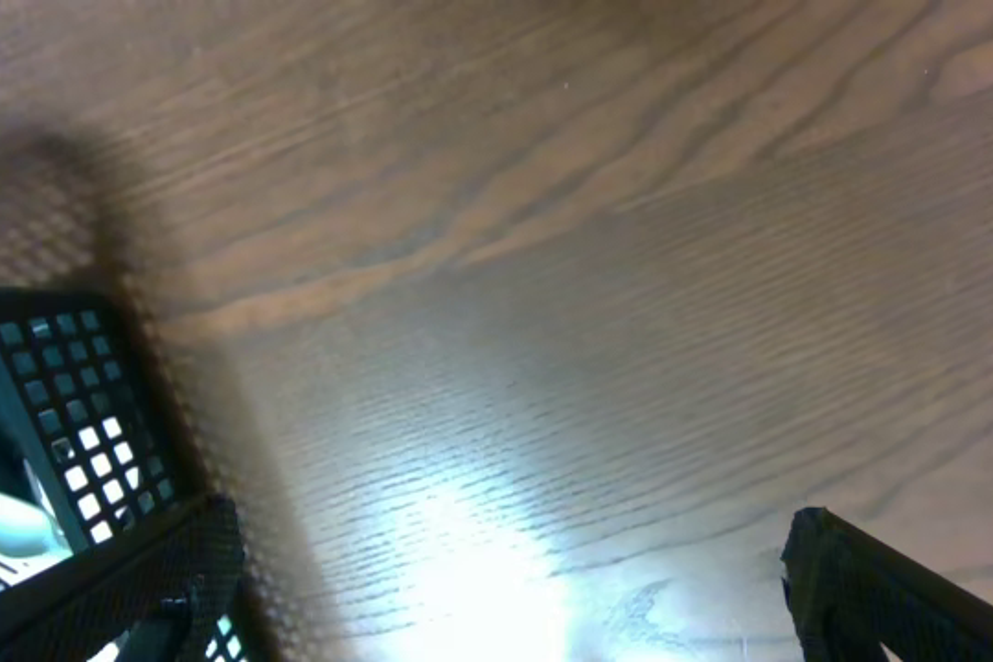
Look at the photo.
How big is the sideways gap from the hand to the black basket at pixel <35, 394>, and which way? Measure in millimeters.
181 millimeters to the left.

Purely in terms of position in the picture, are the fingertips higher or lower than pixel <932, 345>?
Lower.

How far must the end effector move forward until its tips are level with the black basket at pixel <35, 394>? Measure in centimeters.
About 12.2 centimeters.

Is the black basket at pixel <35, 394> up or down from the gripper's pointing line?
Down.

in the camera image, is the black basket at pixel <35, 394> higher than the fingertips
Yes.

